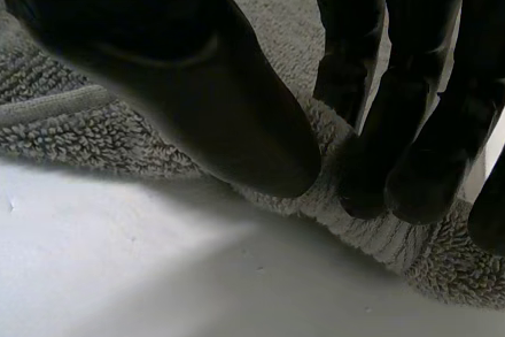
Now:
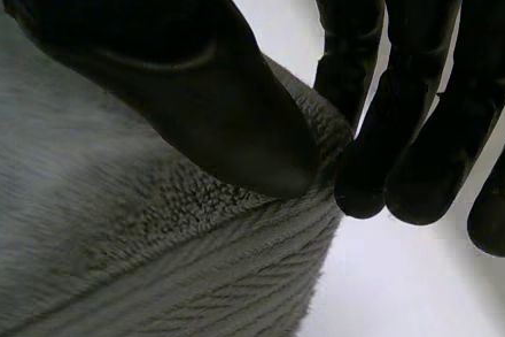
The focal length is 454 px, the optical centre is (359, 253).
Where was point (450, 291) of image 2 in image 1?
out of view
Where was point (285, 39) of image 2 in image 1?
out of view
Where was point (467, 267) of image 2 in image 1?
out of view
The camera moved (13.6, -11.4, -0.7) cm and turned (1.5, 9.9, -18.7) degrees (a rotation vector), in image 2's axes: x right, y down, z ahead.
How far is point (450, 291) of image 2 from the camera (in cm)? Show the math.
Match in image 1: out of view, so can't triangulate
Depth by eye ≈ 59.3 cm
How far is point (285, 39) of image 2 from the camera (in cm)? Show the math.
Match in image 1: out of view, so can't triangulate
Depth by eye ≈ 64.2 cm
